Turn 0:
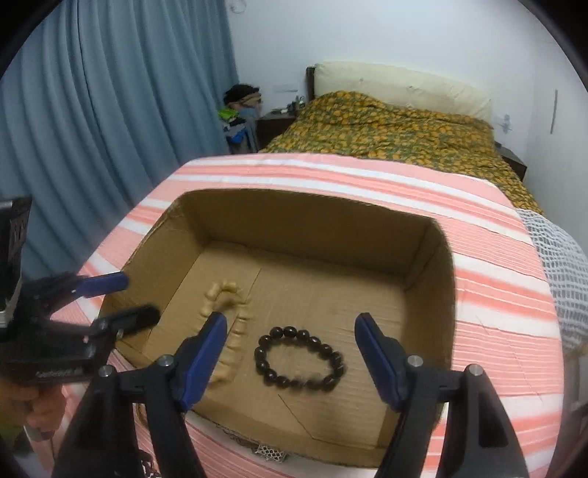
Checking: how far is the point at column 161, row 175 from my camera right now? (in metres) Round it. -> 1.4
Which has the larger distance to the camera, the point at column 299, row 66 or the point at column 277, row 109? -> point at column 277, row 109
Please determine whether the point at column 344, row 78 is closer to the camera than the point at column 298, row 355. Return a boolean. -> false
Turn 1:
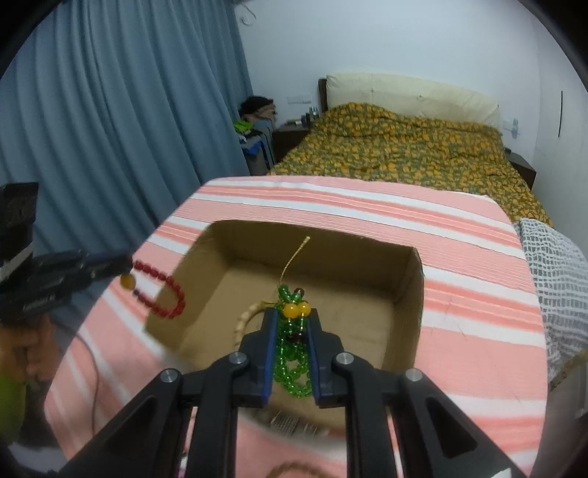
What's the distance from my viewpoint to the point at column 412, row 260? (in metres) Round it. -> 0.2
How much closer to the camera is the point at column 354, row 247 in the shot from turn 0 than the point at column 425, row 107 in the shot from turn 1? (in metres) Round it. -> 1.1
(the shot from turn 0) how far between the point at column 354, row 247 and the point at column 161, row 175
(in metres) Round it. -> 1.6
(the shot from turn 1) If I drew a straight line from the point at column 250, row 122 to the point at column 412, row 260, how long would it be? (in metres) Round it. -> 2.3
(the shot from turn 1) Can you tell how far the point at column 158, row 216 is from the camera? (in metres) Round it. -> 1.4
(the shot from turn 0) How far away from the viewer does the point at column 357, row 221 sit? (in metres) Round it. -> 0.2
